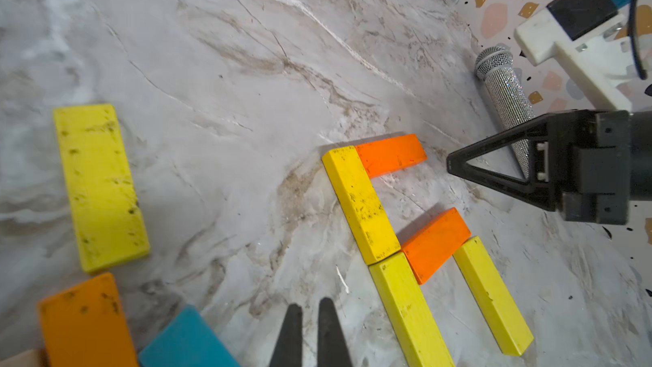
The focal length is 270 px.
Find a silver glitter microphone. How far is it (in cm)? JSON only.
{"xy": [495, 73], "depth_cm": 41.5}
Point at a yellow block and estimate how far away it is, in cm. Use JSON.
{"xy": [109, 228], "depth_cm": 14.1}
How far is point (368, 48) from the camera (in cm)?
35.2
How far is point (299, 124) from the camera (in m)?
0.25
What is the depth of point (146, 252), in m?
0.15
